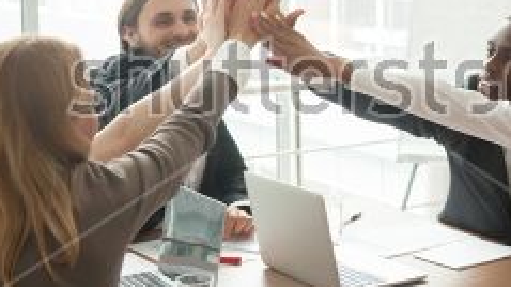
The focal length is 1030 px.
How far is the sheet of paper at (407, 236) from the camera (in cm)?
241.4
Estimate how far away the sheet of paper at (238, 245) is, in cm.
237.1
